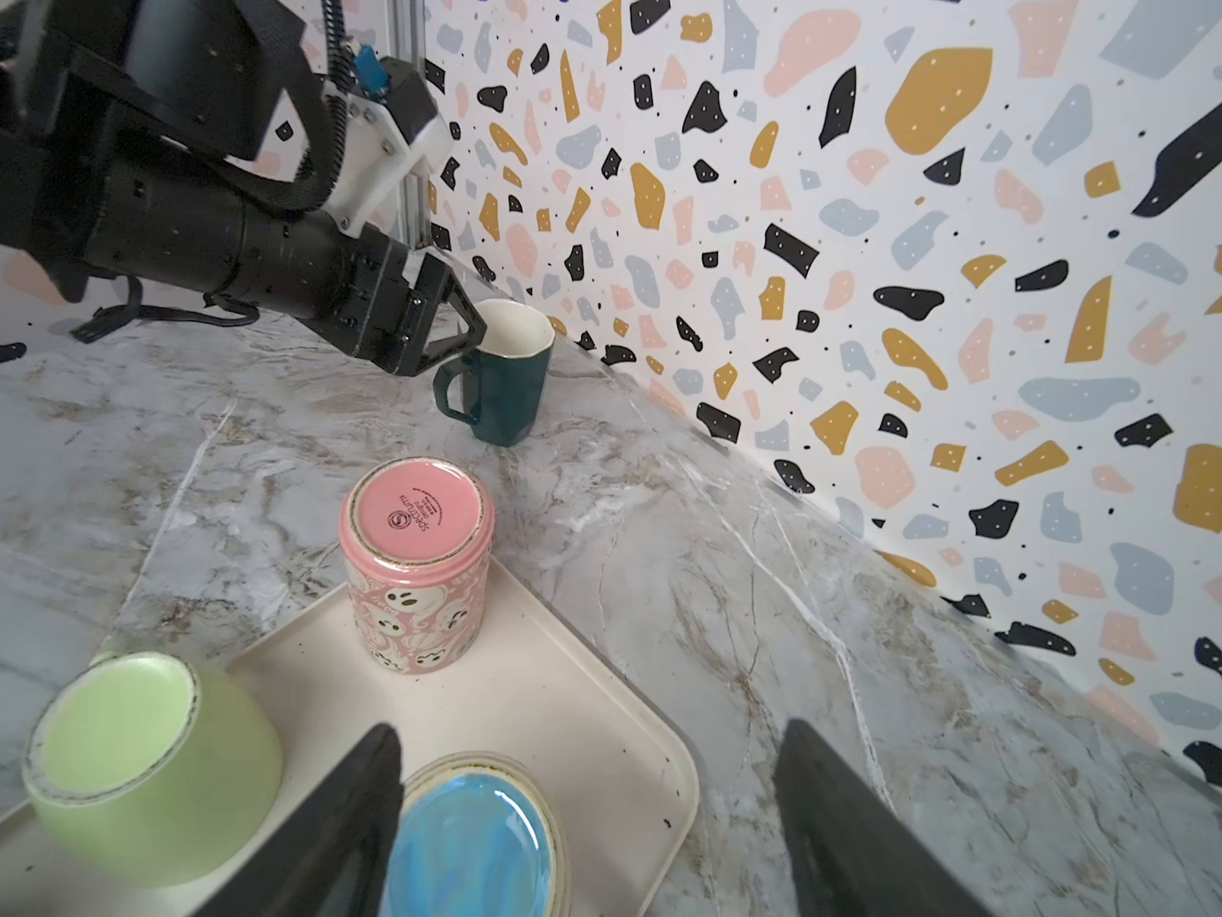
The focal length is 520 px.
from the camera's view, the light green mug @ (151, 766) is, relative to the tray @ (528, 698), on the left.
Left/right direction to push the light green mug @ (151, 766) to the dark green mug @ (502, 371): right.
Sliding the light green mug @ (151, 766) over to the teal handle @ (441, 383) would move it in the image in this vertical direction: up.
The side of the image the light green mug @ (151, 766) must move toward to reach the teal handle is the right.
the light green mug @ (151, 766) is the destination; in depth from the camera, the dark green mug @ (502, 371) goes closer
